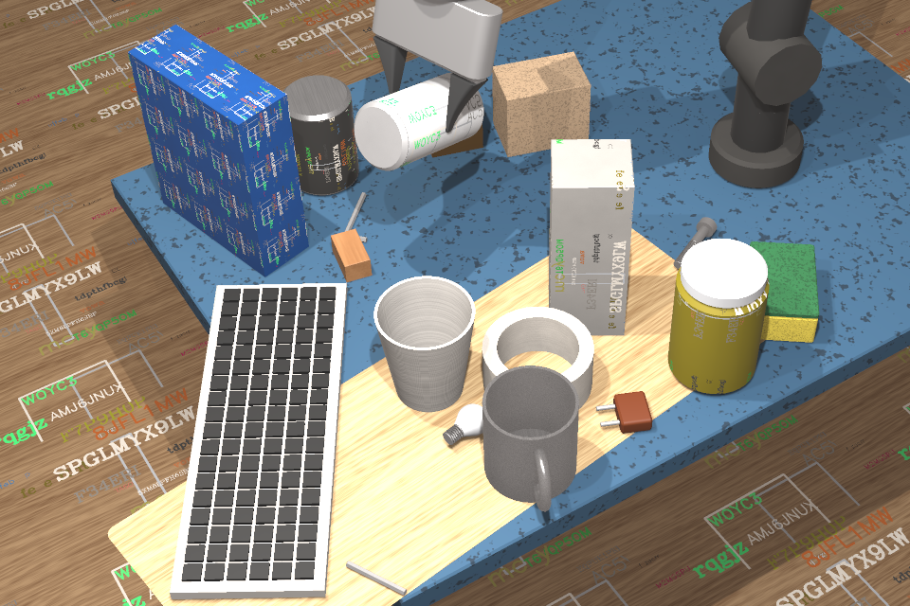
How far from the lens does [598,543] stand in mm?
2054

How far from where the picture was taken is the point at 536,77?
5.296 ft

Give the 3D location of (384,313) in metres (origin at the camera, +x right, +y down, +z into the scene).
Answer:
(-0.064, 0.010, 1.375)

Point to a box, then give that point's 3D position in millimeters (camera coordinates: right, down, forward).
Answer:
(221, 148), at (-222, -148, 1439)

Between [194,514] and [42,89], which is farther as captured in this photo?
[42,89]

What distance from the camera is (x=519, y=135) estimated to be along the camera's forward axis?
5.346ft

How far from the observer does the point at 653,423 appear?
4.552 feet

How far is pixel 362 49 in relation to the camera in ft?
9.283

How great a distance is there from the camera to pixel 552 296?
1.425 metres

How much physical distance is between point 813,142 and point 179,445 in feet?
3.395

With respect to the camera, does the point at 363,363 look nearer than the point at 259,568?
No

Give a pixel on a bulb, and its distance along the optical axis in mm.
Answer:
[465,424], 1364 mm

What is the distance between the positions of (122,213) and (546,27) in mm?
1008

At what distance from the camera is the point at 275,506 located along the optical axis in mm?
1320

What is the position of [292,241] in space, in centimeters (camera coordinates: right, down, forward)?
(-16.5, -6.2, 153.7)

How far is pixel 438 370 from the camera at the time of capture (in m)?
1.351

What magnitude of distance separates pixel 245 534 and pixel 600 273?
40.1cm

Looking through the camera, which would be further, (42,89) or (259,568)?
(42,89)

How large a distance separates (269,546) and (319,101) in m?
0.491
